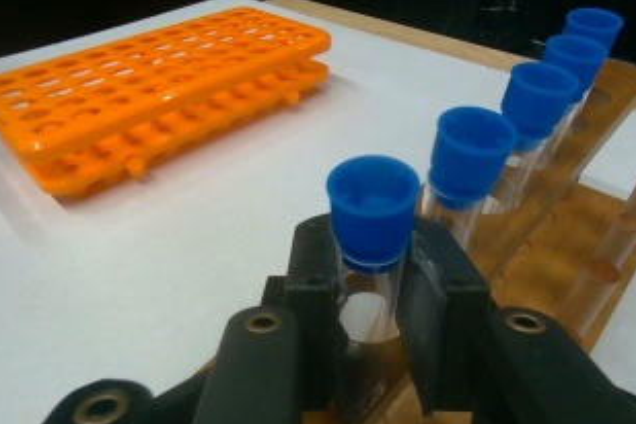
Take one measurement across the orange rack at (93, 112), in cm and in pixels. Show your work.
Physical size ~ 21.5 cm
Edges: (8, 143), (310, 57)
Size in the image = sqrt((310 - 8)**2 + (143 - 57)**2) = 314 px
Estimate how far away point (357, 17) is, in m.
0.602
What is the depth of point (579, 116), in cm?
17.5
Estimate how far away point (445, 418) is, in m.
0.160
